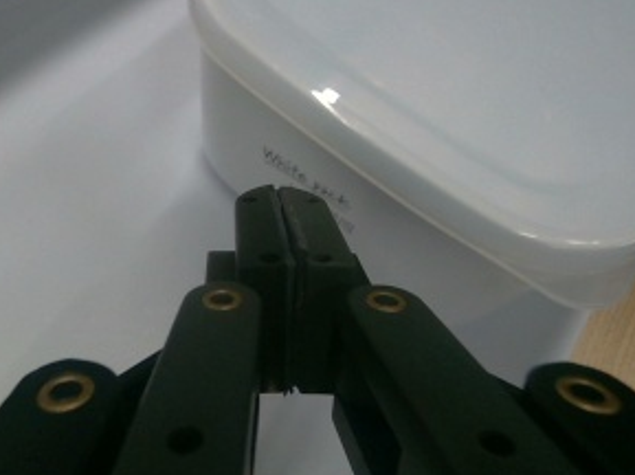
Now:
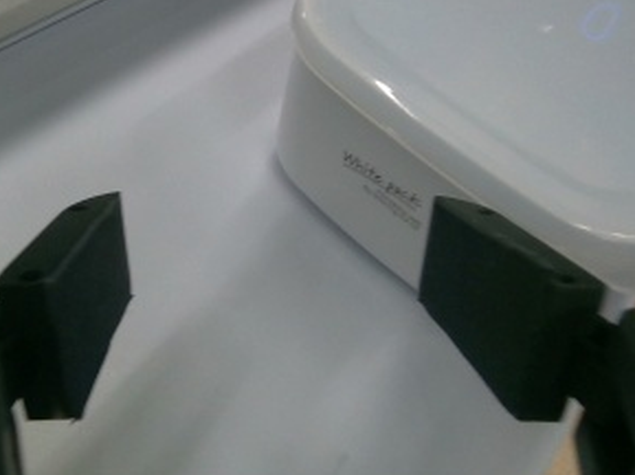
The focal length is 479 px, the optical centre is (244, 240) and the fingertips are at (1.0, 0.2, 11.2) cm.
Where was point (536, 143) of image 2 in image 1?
[476, 130]
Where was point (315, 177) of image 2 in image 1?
[241, 174]
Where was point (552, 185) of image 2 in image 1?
[493, 183]
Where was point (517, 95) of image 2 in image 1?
[456, 73]
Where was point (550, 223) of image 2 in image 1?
[486, 229]
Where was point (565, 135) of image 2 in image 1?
[511, 118]
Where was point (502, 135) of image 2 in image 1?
[435, 124]
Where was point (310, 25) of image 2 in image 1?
[209, 7]
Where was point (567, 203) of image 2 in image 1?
[510, 204]
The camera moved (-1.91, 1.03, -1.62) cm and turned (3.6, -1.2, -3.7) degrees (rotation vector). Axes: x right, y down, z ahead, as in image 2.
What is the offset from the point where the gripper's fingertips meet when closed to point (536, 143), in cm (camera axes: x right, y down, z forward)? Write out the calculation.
In image 1: (476, 130)
Lens distortion: small
Without the rotation = (476, 130) rotated by (-3.6, 1.2, 3.7) degrees = (491, 176)
Disparity in x = 491 - 536 = -45 px
Pixels from centre = 491 - 244 = 247 px
Depth = (focal length * move right - pixels from centre * move ahead) / disparity = (479 * (-1.91) - 247 * (-1.62)) / (-45) = (-914.89 - (-400.14)) / (-45) = -514.75 / (-45) = 11.4 cm
Right of the camera = (x - centre x) * depth / focal length = (536 - 244) * 11.4 / 479 = 6.9 cm
Down from the camera = (y - centre y) * depth / focal length = (143 - 240) * 11.4 / 479 = -2.3 cm
From the fingertips = (right, down, depth) - fingertips = (6.9, -2.3, 11.4) - (1.0, 0.2, 11.2) = (5.9, -2.5, 0.2) cm
Between the fingers? no
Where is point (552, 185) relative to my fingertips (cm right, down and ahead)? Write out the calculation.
In image 1: (493, 183)
Lens distortion: small
Without the rotation = (493, 183) rotated by (-3.6, 1.2, 3.7) degrees = (507, 229)
Disparity in x = 507 - 552 = -45 px
Pixels from centre = 507 - 244 = 263 px
Depth = (focal length * move right - pixels from centre * move ahead) / disparity = (479 * (-1.91) - 263 * (-1.62)) / (-45) = (-914.89 - (-426.06)) / (-45) = -488.83 / (-45) = 10.9 cm
Right of the camera = (x - centre x) * depth / focal length = (552 - 244) * 10.9 / 479 = 7.0 cm
Down from the camera = (y - centre y) * depth / focal length = (185 - 240) * 10.9 / 479 = -1.3 cm
From the fingertips = (right, down, depth) - fingertips = (7.0, -1.3, 10.9) - (1.0, 0.2, 11.2) = (6.0, -1.5, -0.3) cm
Between the fingers? no
